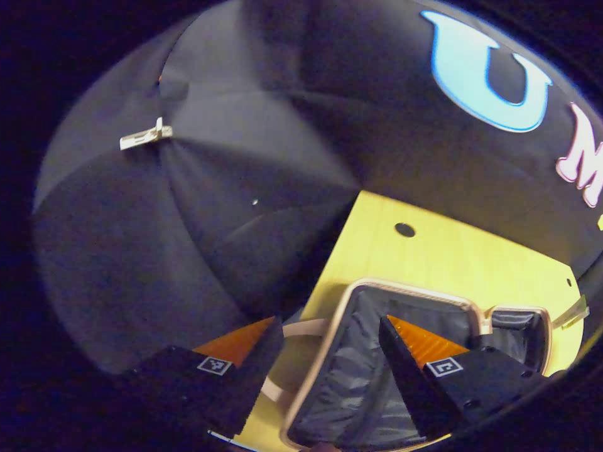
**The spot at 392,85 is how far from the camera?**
approx. 253 millimetres

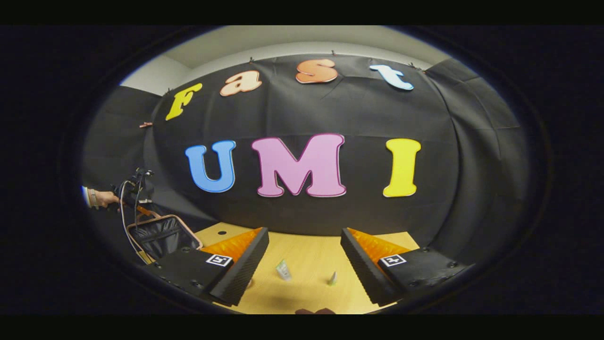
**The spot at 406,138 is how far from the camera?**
approx. 454 millimetres

